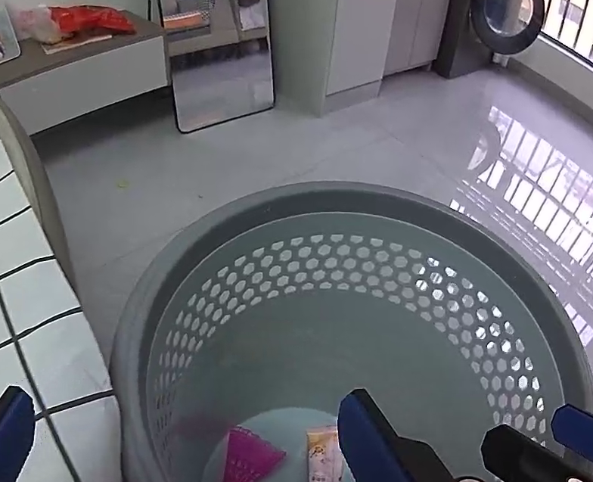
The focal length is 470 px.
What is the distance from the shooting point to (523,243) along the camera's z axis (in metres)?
1.417

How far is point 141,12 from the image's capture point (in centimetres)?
139.8

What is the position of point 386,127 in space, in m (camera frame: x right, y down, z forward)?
(0.359, -0.434, 1.745)

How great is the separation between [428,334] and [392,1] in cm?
160.8

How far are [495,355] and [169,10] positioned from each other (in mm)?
1385

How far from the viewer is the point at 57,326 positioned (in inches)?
6.56

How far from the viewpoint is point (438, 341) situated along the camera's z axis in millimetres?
338

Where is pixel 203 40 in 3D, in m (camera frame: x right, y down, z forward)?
(-0.284, -0.678, 1.436)

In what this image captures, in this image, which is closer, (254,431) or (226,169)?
(254,431)

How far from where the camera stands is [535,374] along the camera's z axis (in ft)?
0.847

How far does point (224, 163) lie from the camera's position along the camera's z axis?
144.7cm

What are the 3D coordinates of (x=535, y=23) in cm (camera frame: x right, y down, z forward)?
(131.9, -112.2, 202.0)

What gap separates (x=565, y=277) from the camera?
4.425 ft

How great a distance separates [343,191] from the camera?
0.975 ft

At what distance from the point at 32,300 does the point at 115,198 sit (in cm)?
117.9

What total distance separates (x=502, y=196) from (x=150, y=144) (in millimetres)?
1251

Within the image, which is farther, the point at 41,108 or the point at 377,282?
the point at 41,108

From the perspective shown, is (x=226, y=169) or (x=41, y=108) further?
(x=226, y=169)

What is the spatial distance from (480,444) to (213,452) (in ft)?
0.791

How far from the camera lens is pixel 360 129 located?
170.9 cm

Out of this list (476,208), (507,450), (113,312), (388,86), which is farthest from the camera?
(388,86)

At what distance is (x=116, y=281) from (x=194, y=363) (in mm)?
851

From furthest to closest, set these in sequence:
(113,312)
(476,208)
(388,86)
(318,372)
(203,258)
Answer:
(388,86) > (476,208) > (113,312) > (318,372) > (203,258)
